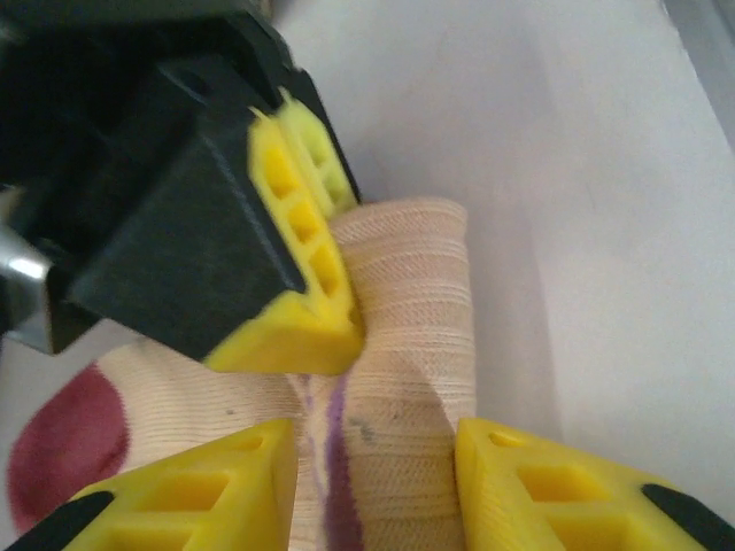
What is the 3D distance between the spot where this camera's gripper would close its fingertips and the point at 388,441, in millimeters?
3

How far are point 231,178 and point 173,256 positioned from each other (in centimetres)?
2.1

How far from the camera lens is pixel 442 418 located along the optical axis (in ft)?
0.318

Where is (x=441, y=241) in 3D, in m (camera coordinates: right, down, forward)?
(0.018, -0.008, 0.110)

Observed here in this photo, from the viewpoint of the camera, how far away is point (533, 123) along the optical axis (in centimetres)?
13.3

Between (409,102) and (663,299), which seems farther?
(409,102)

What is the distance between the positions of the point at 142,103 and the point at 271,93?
0.028 m

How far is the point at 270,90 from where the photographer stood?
0.098m

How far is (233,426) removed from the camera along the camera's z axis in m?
0.141

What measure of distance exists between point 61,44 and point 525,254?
109mm

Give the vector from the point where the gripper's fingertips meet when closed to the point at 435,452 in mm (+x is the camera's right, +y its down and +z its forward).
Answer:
(13, 2, 1)

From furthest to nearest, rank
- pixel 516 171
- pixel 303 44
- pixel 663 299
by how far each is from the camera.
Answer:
pixel 303 44 > pixel 516 171 > pixel 663 299

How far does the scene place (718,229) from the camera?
10.2 centimetres

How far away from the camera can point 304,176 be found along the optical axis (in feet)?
0.337

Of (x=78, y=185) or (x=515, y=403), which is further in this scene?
(x=515, y=403)

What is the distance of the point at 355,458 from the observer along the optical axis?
0.096m

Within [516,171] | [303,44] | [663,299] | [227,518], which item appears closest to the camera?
[227,518]

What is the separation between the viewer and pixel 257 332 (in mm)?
94

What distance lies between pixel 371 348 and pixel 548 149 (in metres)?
0.077

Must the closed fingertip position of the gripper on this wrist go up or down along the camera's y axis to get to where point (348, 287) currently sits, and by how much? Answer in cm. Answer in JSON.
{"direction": "up", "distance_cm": 3.2}

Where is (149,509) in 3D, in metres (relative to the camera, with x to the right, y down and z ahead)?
(-0.030, 0.033, 0.062)

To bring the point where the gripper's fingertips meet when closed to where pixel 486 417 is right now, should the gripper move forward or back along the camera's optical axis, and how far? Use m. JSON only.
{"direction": "forward", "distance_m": 0.024}

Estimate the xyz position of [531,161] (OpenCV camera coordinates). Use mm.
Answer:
(47, -33, 130)

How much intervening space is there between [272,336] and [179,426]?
0.080 meters

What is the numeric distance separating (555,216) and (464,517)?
79 millimetres

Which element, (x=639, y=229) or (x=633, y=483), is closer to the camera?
(x=633, y=483)

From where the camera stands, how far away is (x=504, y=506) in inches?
2.43
